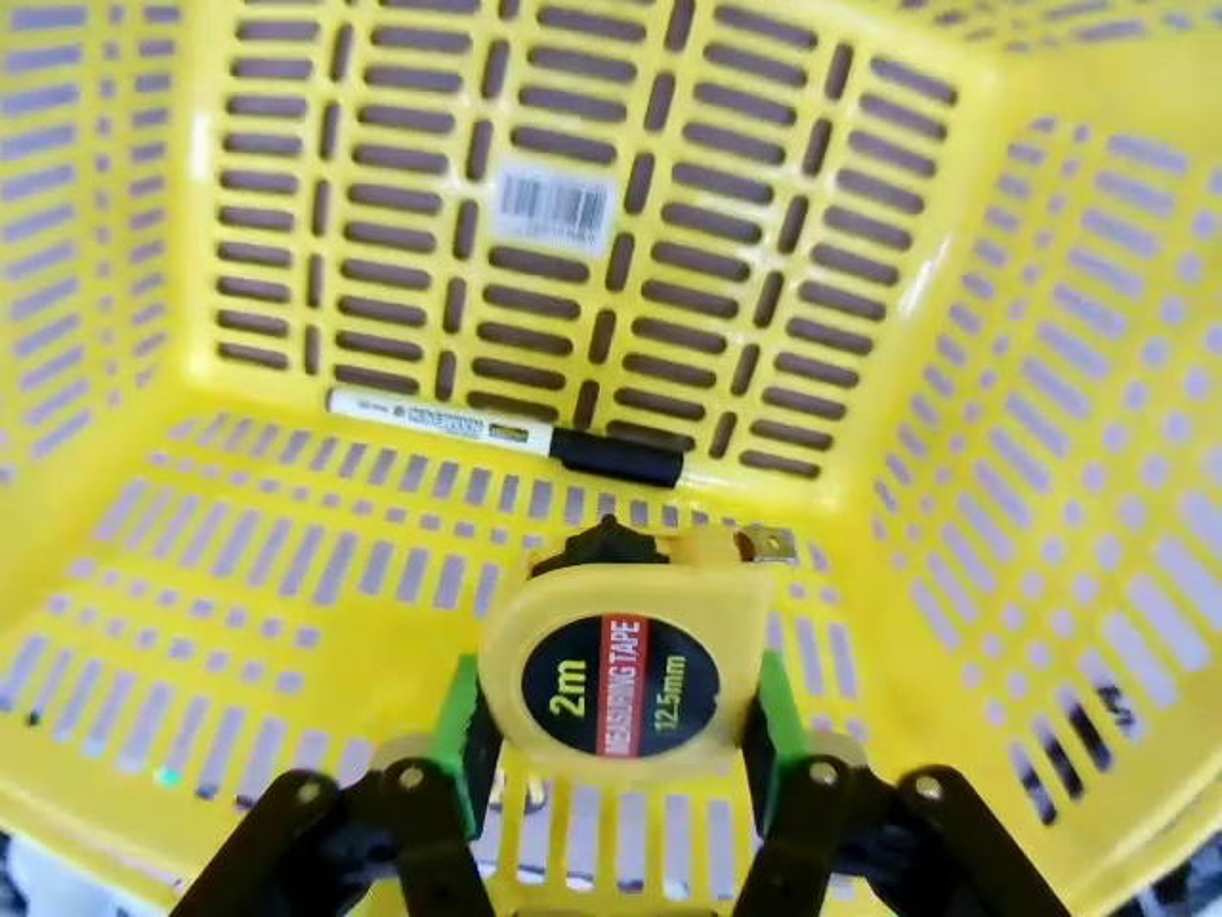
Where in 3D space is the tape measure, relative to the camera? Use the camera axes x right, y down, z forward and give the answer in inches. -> [0.1, 1.2, 4.6]
